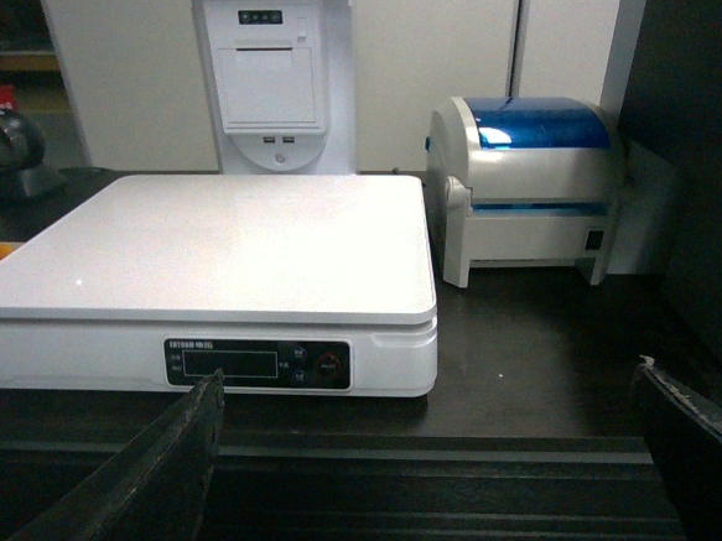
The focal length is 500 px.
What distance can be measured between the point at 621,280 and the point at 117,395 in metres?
0.507

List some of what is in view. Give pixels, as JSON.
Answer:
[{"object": "scale", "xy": [218, 239]}]

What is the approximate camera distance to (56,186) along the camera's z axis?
0.801m

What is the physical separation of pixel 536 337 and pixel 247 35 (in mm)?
443

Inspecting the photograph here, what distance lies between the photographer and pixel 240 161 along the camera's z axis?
2.173 feet

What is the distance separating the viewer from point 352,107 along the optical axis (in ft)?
2.062

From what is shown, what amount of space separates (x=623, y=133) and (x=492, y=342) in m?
0.243

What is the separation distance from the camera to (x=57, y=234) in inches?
18.12

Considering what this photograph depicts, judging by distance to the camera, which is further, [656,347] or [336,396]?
[656,347]

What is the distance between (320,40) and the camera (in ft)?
1.818

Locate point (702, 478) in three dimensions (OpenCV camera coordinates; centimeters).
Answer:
(5.5, 3.4, 7.8)

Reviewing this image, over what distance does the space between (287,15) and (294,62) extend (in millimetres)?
47

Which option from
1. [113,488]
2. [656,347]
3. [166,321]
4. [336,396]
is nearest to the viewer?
[113,488]

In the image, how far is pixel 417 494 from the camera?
1.266 ft

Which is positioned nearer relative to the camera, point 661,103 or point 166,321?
point 166,321

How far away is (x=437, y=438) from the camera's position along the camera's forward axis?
1.177 feet

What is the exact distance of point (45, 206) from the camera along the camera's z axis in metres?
0.761

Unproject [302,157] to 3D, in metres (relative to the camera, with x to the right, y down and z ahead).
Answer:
(-0.075, -0.145, 0.648)
